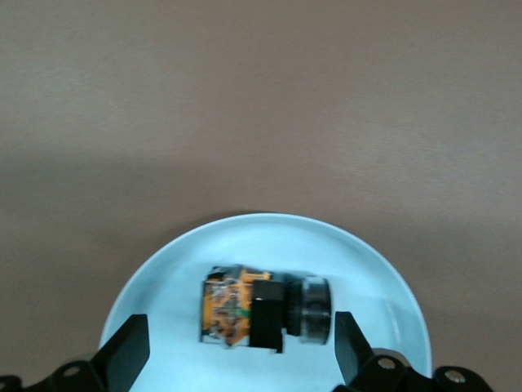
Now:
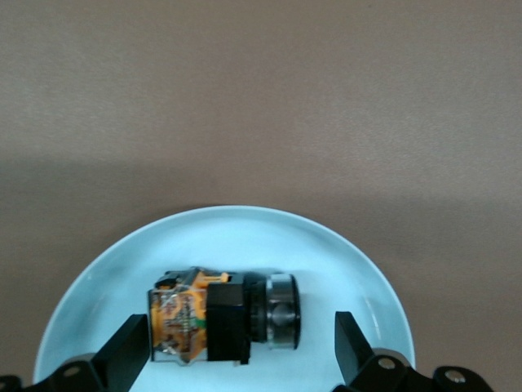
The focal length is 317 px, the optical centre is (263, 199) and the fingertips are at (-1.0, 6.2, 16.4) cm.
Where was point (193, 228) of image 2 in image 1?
[241, 230]
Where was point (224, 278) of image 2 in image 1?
[266, 277]
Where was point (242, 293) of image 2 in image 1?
[281, 291]
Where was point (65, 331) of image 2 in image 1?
[128, 311]
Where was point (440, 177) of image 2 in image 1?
[466, 202]
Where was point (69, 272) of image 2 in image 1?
[132, 260]
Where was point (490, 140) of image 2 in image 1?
[515, 172]
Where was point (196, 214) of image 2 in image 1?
[244, 219]
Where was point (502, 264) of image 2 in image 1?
[519, 287]
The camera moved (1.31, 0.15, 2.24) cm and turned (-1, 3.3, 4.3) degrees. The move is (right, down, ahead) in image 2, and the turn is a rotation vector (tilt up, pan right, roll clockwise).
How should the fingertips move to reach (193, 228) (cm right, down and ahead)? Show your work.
In image 1: (241, 230)
Lens distortion: small
Corrected for the turn = (241, 230) rotated by (1, -3.3, -4.3) degrees = (225, 227)
Disparity in x = 225 - 193 = 32 px
Pixels from centre = 225 - 263 = -38 px
Depth = (focal length * move right - pixels from centre * move ahead) / disparity = (317 * 1.31 - (-38) * 2.24) / 32 = (415.27 - (-85.12)) / 32 = 500.39 / 32 = 15.6 cm
Right of the camera = (x - centre x) * depth / focal length = (193 - 263) * 15.6 / 317 = -3.4 cm
Down from the camera = (y - centre y) * depth / focal length = (228 - 199) * 15.6 / 317 = 1.4 cm
Offset = (right, down, depth) - fingertips = (-3.4, 1.4, 15.6) - (-1.0, 6.2, 16.4) = (-2.4, -4.8, -0.8) cm
Would the fingertips close on that exact spot? no
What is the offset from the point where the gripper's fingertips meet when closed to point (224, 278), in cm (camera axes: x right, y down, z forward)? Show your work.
In image 1: (266, 277)
Lens distortion: small
Corrected for the turn = (266, 277) rotated by (1, -3.3, -4.3) degrees = (253, 271)
Disparity in x = 253 - 224 = 29 px
Pixels from centre = 253 - 263 = -10 px
Depth = (focal length * move right - pixels from centre * move ahead) / disparity = (317 * 1.31 - (-10) * 2.24) / 29 = (415.27 - (-22.4)) / 29 = 437.67 / 29 = 15.1 cm
Right of the camera = (x - centre x) * depth / focal length = (224 - 263) * 15.1 / 317 = -1.9 cm
Down from the camera = (y - centre y) * depth / focal length = (278 - 199) * 15.1 / 317 = 3.8 cm
Offset = (right, down, depth) - fingertips = (-1.9, 3.8, 15.1) - (-1.0, 6.2, 16.4) = (-0.9, -2.4, -1.3) cm
Would the fingertips close on that exact spot? no
